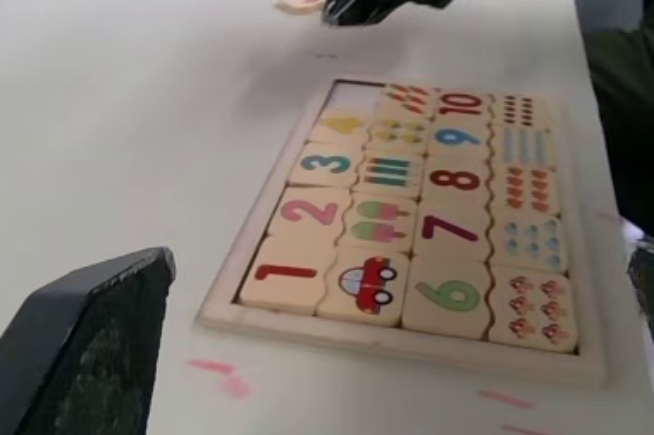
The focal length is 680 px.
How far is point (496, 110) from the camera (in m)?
0.345
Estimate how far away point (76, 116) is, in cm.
33.6
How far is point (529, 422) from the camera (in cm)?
19.5
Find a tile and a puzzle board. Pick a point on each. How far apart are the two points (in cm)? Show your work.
Tile: at (448, 291), depth ≈ 23.3 cm
Puzzle board: at (413, 231), depth ≈ 26.1 cm
Offset in the image plane ≈ 2.1 cm
Depth offset = 26.1 − 23.3 = 2.8 cm
Distance = √(offset in the image plane² + depth offset²) = √(2.1² + 2.8²) = 3.5 cm
